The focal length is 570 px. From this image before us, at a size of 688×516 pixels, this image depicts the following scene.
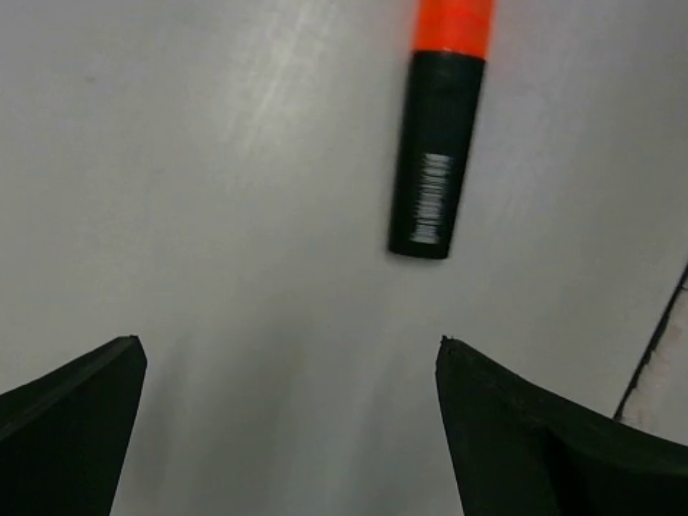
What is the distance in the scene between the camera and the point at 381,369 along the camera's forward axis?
0.225m

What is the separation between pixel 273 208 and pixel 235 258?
24mm

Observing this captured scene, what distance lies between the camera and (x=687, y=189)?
0.228 m

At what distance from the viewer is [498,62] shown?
217 millimetres

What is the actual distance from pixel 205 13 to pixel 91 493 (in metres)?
0.166

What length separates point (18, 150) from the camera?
20.3 cm

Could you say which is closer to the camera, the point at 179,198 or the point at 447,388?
the point at 447,388

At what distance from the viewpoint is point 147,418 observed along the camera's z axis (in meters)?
0.218

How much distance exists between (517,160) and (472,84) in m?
0.036

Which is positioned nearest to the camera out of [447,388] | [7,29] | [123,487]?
[447,388]

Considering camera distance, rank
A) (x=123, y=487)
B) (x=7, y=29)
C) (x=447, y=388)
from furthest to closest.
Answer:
(x=123, y=487) → (x=7, y=29) → (x=447, y=388)

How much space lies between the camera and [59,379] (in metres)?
0.106

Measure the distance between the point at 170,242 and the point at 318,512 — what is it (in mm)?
125

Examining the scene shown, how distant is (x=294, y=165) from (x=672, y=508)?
177mm

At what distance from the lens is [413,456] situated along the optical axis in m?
0.229

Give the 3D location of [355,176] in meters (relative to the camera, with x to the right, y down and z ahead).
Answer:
(0.004, -0.031, 0.216)

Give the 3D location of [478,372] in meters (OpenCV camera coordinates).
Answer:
(0.027, 0.023, 0.116)

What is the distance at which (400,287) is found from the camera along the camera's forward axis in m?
0.222

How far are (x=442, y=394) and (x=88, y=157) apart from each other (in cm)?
15.3

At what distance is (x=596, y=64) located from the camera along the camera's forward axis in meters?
0.220

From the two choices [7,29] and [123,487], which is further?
[123,487]

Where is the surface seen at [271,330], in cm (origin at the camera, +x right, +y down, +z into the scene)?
(-2.8, 2.9, 21.9)
